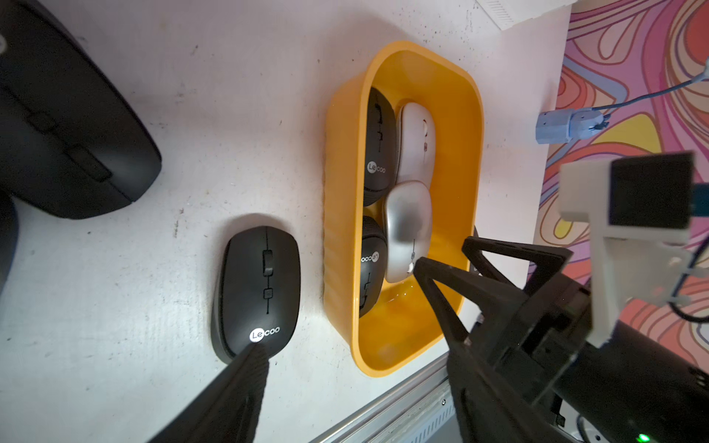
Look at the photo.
**Determine the axial distance between the fingertips and the black mouse at (x=257, y=299).**
around 6.4 cm

**Determine the axial distance between the fingertips and the white mouse at (x=414, y=122).**
around 19.6 cm

**Based on the wrist camera, what up or down move of the end effector aligns it with the white mouse at (x=414, y=122)?**
5.6 cm up

**lateral delta fingertips to the black mouse at (x=257, y=299)**
6.6 cm left

